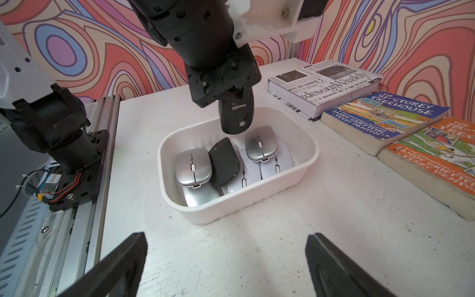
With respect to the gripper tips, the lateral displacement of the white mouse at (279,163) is 0.09 m right.
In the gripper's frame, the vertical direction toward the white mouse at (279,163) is down.
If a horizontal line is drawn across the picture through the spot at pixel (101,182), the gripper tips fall below it.
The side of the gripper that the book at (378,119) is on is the right.
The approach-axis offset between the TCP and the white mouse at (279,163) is 0.19 m.
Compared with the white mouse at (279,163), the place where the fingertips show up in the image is lower.
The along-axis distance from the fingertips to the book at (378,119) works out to 0.28 m.
